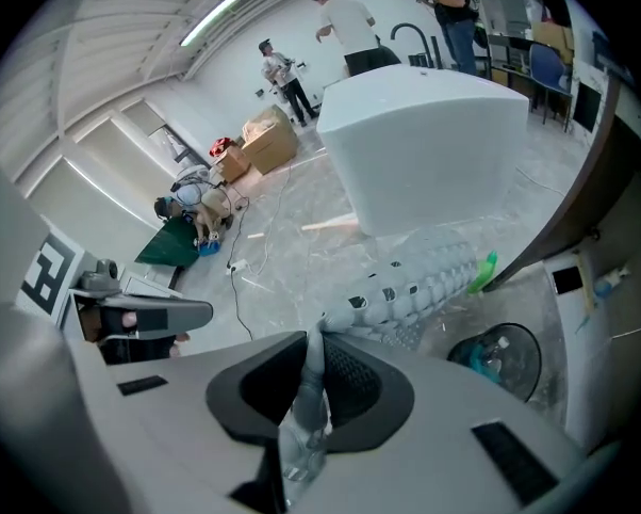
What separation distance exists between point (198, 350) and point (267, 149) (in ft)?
7.457

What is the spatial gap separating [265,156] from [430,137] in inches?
79.21

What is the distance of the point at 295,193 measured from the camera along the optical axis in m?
1.385

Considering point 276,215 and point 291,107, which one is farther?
point 291,107

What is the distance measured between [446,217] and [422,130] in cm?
45.4

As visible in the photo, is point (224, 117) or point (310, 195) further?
point (224, 117)

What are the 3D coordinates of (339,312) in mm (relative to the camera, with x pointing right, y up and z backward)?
(13, -38, -105)

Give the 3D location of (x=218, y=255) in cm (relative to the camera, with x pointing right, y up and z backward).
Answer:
(-107.1, 1.4, -151.4)

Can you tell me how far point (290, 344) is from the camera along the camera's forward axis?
8.6 centimetres

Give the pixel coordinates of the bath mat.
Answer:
[421,280]

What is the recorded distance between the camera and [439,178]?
47.9 centimetres

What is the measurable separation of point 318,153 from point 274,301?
1.614 m

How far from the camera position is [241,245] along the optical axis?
138.6 centimetres

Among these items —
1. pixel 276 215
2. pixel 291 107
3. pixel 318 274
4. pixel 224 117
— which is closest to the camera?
pixel 318 274

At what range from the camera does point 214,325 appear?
1055 millimetres

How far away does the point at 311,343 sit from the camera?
10.0 centimetres

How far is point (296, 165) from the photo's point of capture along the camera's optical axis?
5.525ft

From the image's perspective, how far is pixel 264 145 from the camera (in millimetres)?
1686
